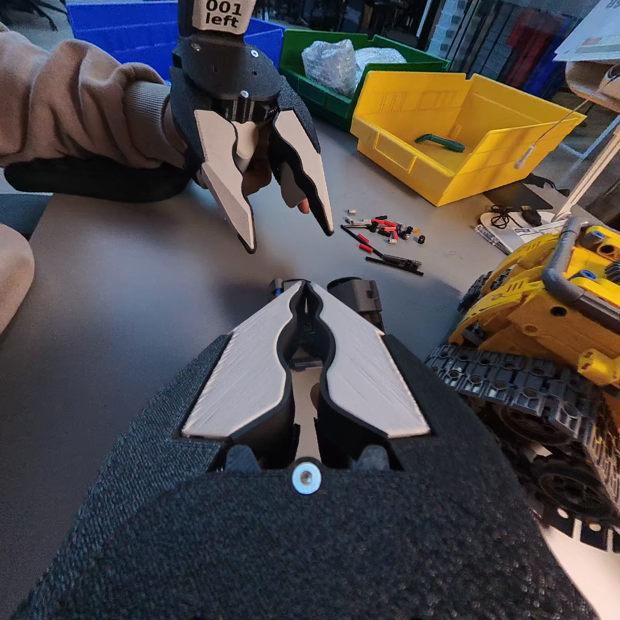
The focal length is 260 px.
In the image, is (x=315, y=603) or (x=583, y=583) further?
(x=583, y=583)

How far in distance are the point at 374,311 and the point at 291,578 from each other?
0.128 meters

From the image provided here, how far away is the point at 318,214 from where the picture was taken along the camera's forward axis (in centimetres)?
20.7

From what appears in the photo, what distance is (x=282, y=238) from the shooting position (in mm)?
286

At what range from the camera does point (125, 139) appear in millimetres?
264

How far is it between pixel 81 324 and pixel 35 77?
227 millimetres

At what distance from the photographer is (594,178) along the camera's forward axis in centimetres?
31.5

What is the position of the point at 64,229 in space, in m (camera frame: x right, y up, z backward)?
(-0.233, 0.076, -0.247)

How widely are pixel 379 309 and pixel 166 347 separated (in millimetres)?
155

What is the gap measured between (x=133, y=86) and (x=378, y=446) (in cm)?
35.3

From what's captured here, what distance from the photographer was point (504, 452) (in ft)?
0.576

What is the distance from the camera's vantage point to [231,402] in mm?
71

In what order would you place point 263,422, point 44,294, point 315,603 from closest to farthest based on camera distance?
point 315,603 < point 263,422 < point 44,294

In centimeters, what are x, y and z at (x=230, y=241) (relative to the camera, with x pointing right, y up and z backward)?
(-8.3, 7.1, -27.0)

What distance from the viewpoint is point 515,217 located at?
38.0 centimetres

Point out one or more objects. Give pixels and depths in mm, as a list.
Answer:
- green bin [322,87]: 475 mm
- blue bin [134,30]: 433 mm

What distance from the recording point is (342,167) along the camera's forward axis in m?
0.411

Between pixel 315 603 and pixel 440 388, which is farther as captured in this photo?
pixel 440 388
